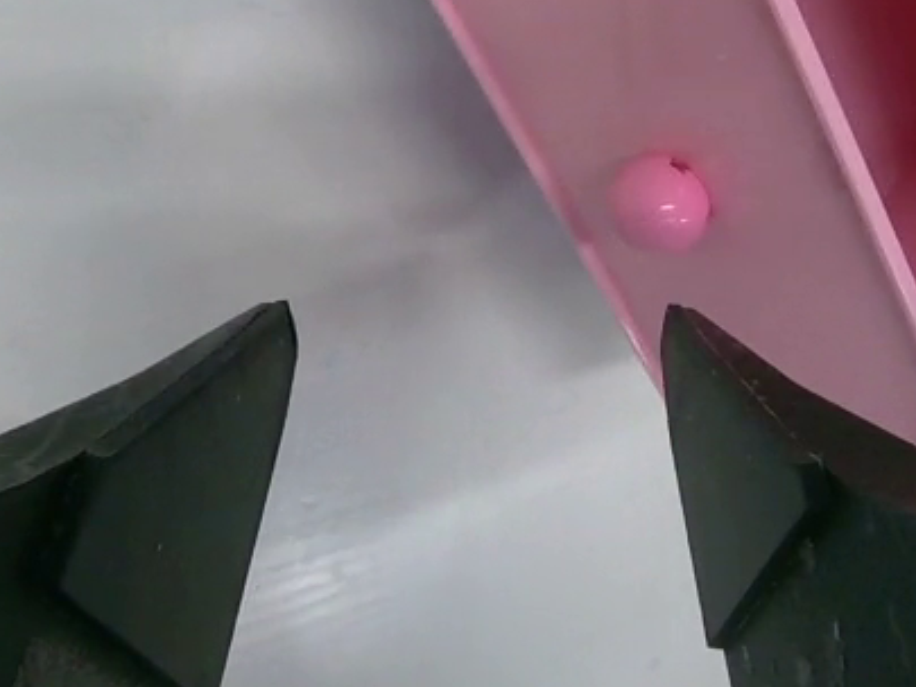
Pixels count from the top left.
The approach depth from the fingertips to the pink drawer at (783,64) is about 2.1 centimetres.
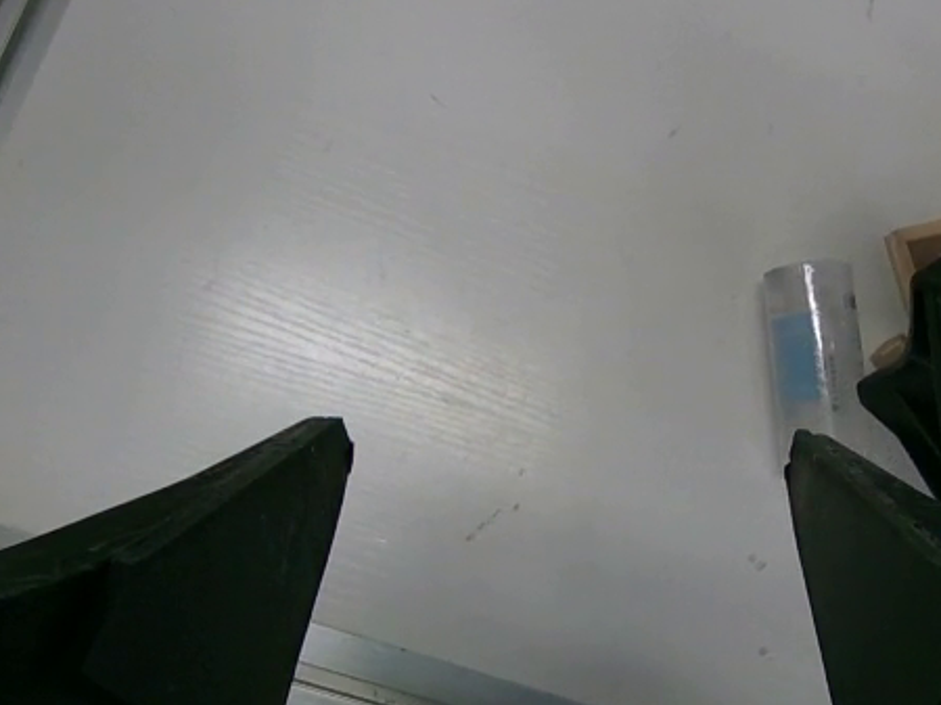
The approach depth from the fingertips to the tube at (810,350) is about 15.2 centimetres.
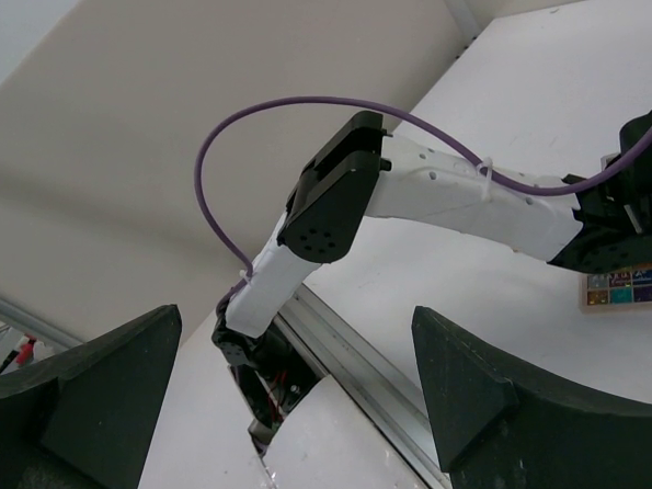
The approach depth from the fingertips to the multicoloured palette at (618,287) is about 16.8 centimetres.
